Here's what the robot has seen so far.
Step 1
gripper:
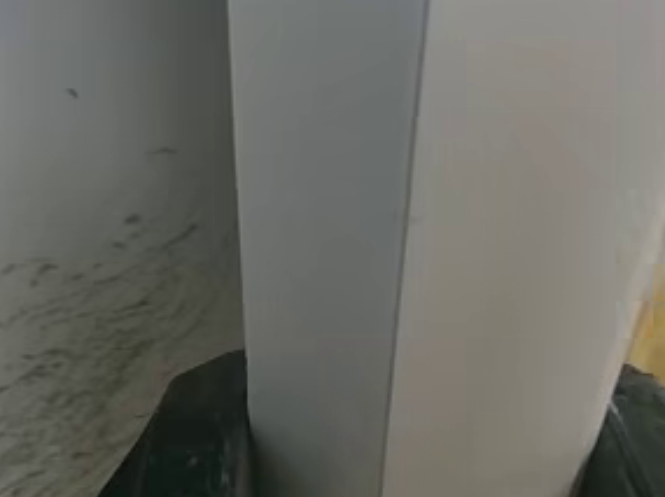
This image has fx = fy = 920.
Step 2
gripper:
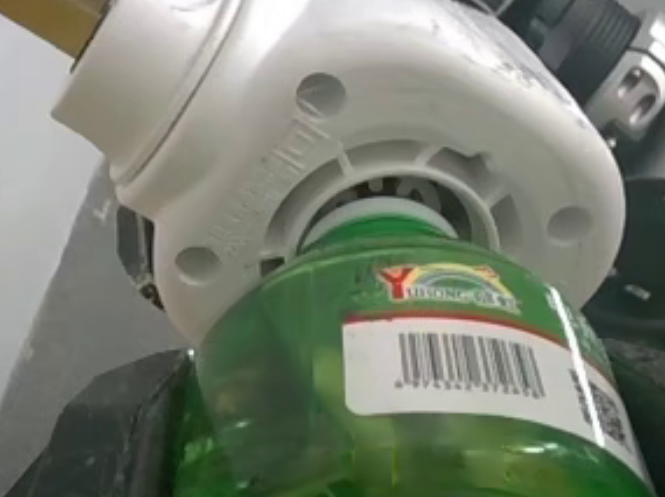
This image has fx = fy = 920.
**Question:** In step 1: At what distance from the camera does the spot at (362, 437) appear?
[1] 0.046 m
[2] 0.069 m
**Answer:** 2

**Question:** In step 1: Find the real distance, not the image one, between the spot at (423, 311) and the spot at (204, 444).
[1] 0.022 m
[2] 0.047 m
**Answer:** 1

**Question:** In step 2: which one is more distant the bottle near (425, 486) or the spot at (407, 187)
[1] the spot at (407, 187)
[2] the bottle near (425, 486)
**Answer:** 1

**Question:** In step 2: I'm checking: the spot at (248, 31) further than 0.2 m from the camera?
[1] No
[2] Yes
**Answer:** 1

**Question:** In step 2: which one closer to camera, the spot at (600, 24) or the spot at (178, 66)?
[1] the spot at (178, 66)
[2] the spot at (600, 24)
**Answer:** 1

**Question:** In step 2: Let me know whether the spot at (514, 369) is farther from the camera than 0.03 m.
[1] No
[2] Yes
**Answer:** 2

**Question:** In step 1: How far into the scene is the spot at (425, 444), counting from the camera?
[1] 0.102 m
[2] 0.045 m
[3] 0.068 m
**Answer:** 3

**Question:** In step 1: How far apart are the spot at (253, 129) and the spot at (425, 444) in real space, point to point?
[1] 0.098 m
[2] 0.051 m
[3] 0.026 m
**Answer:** 3

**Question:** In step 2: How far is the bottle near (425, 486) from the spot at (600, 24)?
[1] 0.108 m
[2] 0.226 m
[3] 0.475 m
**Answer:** 2

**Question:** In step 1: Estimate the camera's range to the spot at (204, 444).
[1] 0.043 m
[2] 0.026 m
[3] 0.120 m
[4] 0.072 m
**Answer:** 4

